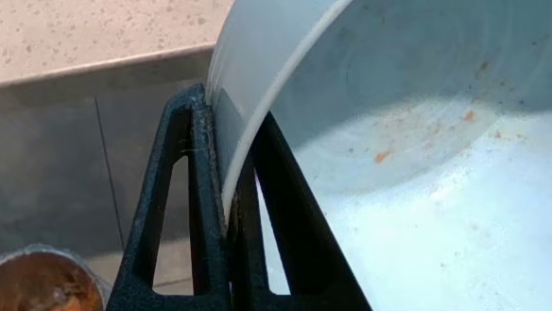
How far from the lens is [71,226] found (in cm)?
113.2

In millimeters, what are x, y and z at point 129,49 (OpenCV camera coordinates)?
(-91, -66, 370)

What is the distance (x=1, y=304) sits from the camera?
87.5 centimetres

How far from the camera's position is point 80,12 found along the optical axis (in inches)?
14.74

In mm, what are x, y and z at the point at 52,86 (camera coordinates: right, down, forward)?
(-138, -43, 362)

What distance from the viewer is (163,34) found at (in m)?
0.379

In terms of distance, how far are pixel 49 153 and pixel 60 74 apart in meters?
0.880

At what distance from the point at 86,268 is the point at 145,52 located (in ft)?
1.764

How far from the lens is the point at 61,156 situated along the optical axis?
3.865 feet

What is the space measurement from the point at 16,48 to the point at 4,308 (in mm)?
665

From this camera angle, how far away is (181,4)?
0.391 metres

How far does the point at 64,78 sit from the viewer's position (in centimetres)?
36.1

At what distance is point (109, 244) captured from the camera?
3.728 ft
